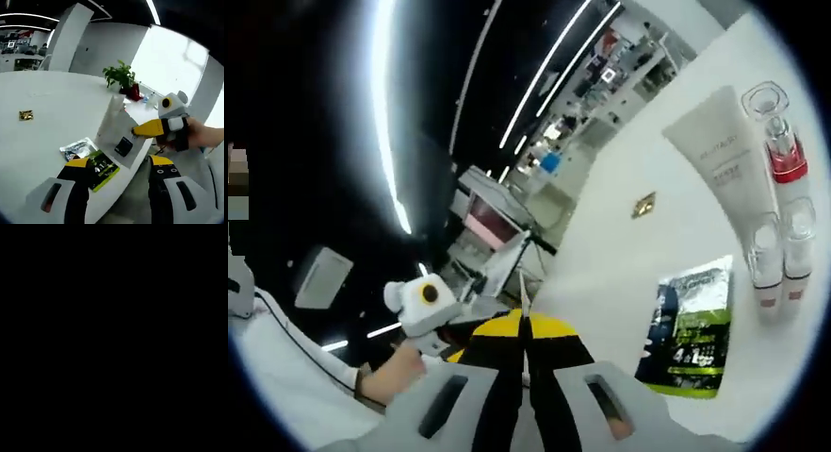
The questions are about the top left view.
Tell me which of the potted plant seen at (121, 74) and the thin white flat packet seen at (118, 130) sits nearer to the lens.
The thin white flat packet.

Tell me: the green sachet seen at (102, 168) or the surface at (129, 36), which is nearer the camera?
The green sachet seen at (102, 168).

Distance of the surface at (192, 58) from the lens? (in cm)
147 cm.

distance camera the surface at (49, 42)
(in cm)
199 cm.

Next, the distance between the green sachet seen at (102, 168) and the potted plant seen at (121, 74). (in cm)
91 cm.

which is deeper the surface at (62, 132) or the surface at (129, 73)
The surface at (129, 73).

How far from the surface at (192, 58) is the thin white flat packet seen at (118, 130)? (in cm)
264 cm.

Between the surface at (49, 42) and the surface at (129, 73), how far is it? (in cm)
287 cm.

